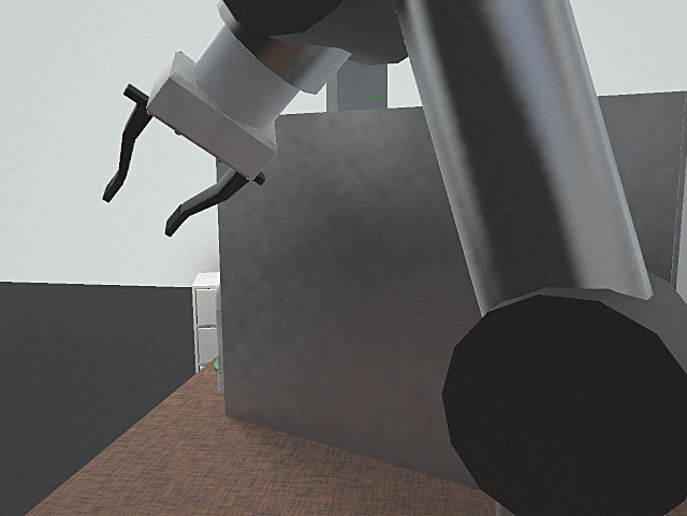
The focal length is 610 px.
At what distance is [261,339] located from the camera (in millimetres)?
610

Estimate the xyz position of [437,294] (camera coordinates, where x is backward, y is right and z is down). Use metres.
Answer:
(-0.497, 0.077, 0.030)

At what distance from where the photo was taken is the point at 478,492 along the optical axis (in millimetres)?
495

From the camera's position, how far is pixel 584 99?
0.916 ft

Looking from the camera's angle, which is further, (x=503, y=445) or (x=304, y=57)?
(x=304, y=57)

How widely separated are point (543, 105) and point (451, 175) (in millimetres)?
55

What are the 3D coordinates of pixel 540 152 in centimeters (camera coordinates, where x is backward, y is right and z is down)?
(-27.1, 8.8, -4.7)

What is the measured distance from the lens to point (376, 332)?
53.4cm

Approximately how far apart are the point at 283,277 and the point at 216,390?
22.0cm

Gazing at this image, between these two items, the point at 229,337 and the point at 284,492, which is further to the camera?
the point at 229,337

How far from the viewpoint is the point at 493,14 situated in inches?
10.70

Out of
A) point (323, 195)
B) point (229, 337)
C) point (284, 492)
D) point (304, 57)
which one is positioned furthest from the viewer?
point (229, 337)

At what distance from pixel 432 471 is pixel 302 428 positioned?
0.14 meters

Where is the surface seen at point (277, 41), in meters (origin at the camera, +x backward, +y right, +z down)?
(-0.358, -0.039, -0.127)

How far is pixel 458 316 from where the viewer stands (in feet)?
1.60

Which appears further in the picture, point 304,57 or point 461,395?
point 304,57

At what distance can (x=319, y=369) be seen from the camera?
57.5 centimetres

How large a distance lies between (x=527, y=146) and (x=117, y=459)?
47.0 cm

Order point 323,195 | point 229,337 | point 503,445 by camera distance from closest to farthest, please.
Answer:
point 503,445
point 323,195
point 229,337

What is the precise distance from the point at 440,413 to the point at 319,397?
4.95 inches

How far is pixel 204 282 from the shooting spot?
7.244ft

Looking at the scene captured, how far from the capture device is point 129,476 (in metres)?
0.53

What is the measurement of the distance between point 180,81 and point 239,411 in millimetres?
374
